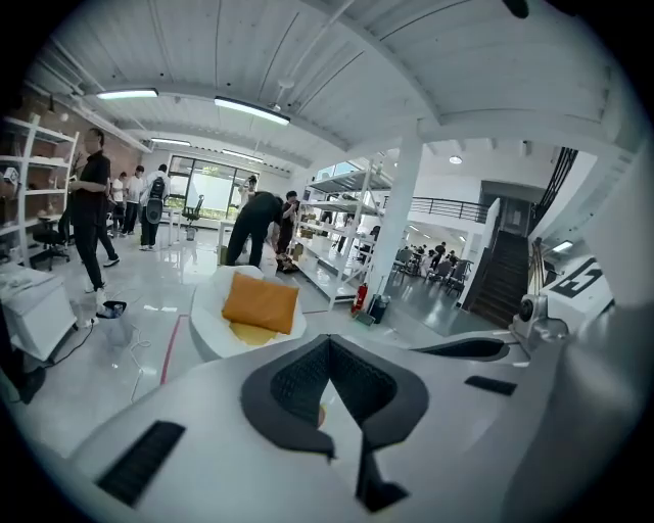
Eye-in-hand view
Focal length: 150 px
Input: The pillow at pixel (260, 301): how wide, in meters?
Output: About 0.350 m across.
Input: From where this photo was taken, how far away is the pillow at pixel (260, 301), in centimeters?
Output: The camera is 105.7 cm from the pillow at pixel (260, 301).
